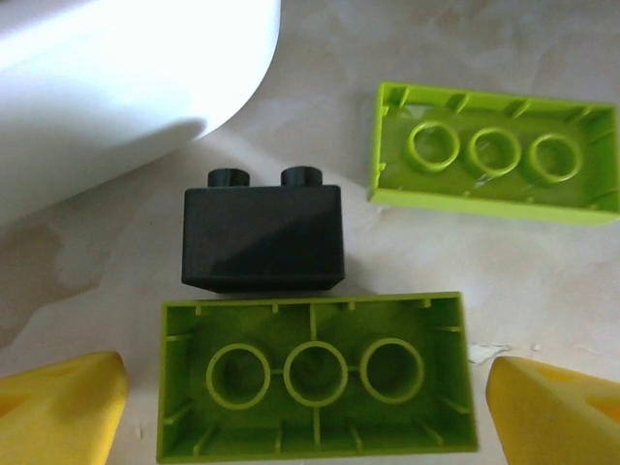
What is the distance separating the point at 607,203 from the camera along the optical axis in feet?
0.31

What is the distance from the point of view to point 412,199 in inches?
3.82

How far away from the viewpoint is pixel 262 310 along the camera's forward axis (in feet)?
0.31

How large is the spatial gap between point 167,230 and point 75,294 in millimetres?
30

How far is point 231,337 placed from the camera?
0.09 meters

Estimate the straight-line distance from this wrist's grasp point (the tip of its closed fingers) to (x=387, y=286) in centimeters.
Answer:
3.2

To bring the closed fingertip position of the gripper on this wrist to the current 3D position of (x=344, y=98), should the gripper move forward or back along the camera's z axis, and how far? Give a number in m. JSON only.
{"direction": "forward", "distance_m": 0.021}

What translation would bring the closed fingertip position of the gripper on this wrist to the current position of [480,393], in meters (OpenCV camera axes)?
(0.045, 0.007, 0.004)

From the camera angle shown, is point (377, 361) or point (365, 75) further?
point (365, 75)

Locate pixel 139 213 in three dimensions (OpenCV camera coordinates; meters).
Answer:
(-0.046, -0.006, 0.107)

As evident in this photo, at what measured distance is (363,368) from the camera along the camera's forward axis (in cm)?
7.9

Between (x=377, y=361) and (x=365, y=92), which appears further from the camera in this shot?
(x=365, y=92)

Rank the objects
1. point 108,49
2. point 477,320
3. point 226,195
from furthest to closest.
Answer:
point 477,320
point 226,195
point 108,49

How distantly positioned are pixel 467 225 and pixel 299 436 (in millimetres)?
71

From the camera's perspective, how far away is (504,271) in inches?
4.11

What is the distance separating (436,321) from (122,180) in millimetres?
93

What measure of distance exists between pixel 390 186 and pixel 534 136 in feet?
0.14

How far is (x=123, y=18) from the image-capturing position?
50 millimetres

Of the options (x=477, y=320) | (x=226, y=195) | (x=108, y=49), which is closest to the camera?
(x=108, y=49)

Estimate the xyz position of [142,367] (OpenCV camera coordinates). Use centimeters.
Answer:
(-4.2, 3.4, 9.8)

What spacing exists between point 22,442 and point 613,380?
0.434ft

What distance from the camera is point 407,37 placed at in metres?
0.12

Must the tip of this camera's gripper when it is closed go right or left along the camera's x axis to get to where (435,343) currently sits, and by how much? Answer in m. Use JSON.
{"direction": "right", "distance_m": 0.031}

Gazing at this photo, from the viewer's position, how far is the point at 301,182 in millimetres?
79

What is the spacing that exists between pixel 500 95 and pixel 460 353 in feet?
0.22

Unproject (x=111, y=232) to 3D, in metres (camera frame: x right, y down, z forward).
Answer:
(-0.054, -0.001, 0.106)

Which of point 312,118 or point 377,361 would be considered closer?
point 377,361
